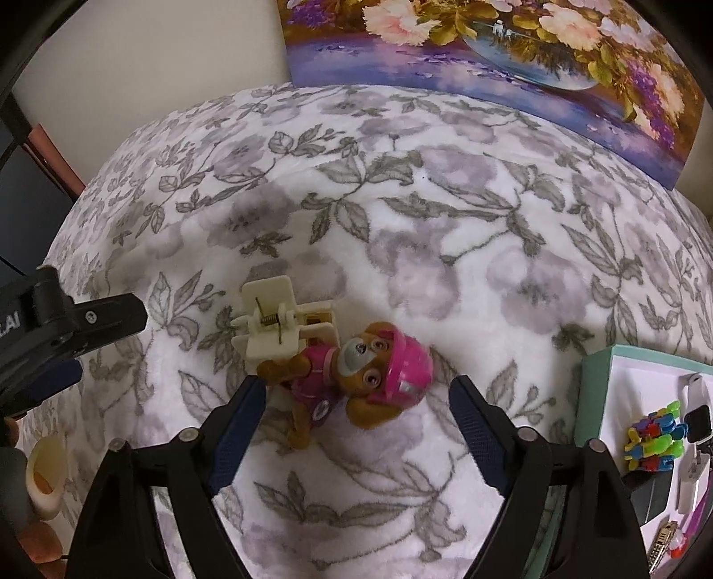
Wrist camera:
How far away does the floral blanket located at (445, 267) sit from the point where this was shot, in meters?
The depth is 0.156 m.
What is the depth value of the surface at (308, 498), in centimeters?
It's roughly 11.8 cm from the lens.
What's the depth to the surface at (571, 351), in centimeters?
That's 12.6 cm.
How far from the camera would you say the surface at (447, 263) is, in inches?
6.2 in from the camera.
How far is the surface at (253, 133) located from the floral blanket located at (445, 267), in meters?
Somewhere around 0.256 m.
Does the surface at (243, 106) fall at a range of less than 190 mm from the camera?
no
